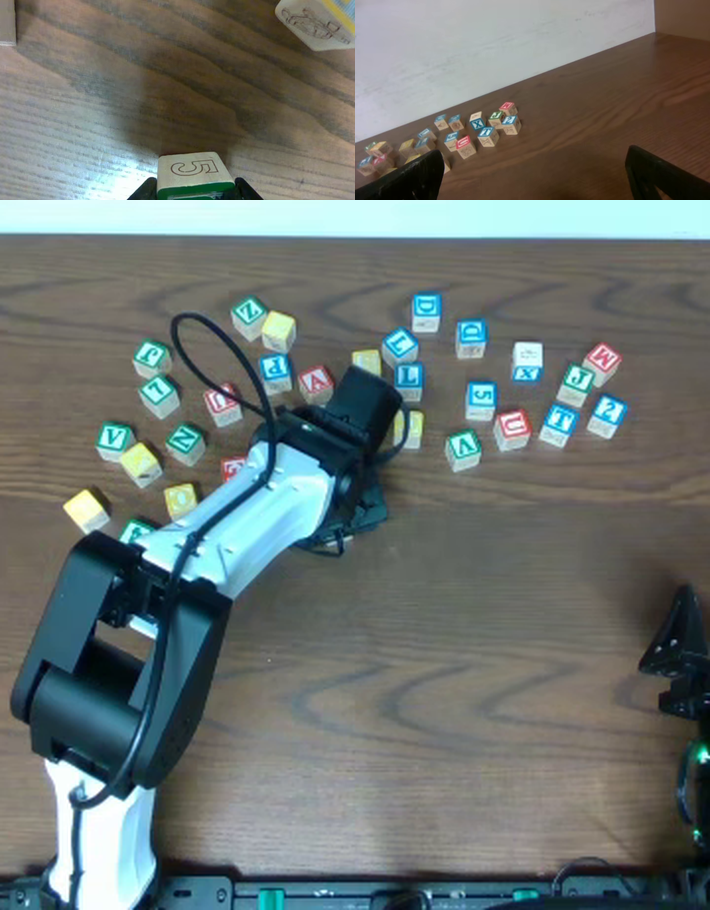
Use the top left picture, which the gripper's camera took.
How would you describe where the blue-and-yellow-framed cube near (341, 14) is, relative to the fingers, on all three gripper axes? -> Right by 2.0 in; up by 2.7 in; forward by 0.4 in
